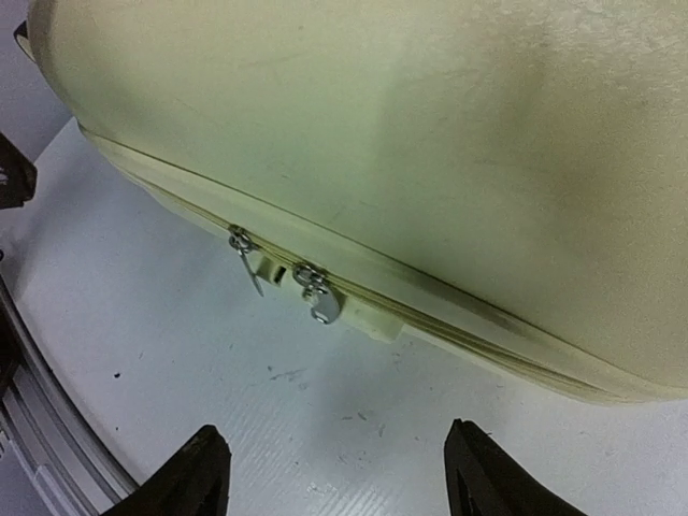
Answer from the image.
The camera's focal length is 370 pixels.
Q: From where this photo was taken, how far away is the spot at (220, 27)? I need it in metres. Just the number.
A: 0.063
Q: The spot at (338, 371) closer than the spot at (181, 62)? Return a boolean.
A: false
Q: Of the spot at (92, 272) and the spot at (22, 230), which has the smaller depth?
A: spot at (92, 272)
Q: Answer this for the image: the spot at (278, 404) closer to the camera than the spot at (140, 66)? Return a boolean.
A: false
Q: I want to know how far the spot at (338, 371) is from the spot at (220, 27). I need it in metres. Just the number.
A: 0.211
